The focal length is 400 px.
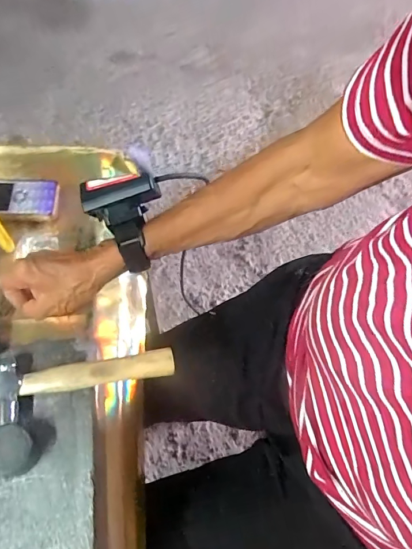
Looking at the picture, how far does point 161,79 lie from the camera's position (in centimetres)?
157.4

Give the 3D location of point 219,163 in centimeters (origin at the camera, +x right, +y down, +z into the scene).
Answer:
(3.7, -31.8, 136.0)

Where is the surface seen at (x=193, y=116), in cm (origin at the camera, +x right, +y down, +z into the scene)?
(-4.8, -49.6, 148.7)

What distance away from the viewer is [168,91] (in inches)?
60.56

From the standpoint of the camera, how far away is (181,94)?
1.535 metres

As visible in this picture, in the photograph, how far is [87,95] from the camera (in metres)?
1.505

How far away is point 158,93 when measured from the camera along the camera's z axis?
152.8 cm

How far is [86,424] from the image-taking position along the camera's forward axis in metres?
0.311

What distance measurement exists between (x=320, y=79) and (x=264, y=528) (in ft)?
5.140

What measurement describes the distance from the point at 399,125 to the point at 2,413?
0.344 meters

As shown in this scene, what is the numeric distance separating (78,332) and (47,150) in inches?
10.58

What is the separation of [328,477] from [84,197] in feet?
1.054

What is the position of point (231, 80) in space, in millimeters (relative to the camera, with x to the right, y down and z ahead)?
(86, -644, 1598)

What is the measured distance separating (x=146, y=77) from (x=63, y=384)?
57.77 inches

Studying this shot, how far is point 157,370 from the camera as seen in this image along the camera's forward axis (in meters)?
0.331

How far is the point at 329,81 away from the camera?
1.579 metres

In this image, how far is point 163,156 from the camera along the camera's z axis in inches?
53.79

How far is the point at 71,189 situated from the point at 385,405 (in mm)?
443
